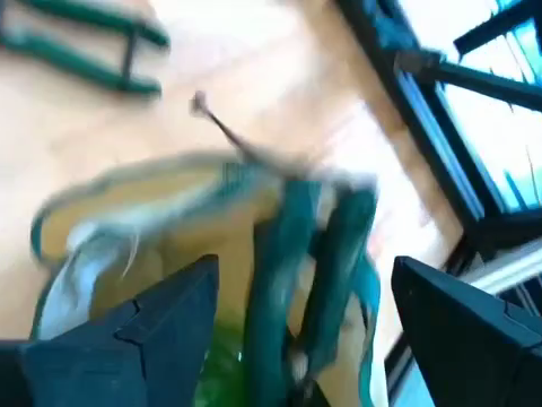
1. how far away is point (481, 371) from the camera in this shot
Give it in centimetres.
6.7 centimetres
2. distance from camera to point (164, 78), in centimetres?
25.5 centimetres
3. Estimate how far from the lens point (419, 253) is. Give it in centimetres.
36.9 centimetres
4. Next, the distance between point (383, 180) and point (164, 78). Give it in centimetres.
22.2 centimetres
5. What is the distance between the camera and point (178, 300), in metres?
0.075 metres
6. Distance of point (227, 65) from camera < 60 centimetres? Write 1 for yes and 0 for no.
1
